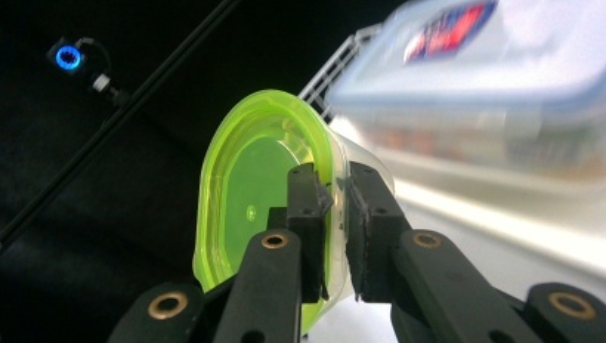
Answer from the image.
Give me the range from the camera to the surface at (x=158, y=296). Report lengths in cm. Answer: 6.1 cm
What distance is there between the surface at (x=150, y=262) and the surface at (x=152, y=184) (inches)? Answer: 10.7 in
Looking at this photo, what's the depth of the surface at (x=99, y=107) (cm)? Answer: 95.2 cm
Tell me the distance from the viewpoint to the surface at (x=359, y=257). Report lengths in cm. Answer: 8.6 cm
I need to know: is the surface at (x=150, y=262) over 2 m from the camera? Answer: No
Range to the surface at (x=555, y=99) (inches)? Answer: 5.7 in
